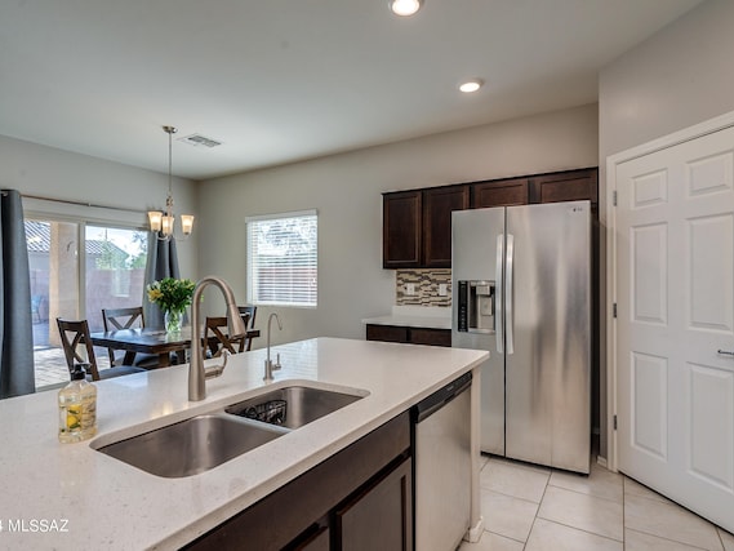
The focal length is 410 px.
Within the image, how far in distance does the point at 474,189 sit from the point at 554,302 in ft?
4.24

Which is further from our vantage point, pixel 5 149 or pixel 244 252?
pixel 244 252

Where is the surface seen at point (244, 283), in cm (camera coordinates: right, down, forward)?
(-169, 11, 569)

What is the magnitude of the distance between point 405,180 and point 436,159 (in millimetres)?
388

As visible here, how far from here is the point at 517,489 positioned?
2.60m

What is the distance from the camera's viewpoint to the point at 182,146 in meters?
4.49

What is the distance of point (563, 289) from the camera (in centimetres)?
277

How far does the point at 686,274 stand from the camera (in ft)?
7.73

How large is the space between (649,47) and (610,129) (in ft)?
1.69

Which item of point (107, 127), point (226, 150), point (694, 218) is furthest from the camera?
point (226, 150)

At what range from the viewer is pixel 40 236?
444 centimetres

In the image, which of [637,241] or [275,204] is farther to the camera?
[275,204]

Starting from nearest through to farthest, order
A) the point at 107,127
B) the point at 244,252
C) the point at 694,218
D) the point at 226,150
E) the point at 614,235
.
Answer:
the point at 694,218
the point at 614,235
the point at 107,127
the point at 226,150
the point at 244,252

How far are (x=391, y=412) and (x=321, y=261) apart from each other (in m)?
3.77

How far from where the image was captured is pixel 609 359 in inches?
112

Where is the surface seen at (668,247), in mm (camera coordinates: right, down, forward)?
(1806, -170, 2457)

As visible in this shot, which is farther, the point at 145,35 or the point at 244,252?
the point at 244,252

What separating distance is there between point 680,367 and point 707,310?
368 millimetres

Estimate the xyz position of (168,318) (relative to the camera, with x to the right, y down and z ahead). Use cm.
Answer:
(-183, 39, 380)

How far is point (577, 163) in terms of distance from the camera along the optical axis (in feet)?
11.4

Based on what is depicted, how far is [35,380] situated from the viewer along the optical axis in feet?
14.1

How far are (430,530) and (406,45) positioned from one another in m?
2.63

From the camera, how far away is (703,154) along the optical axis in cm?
226
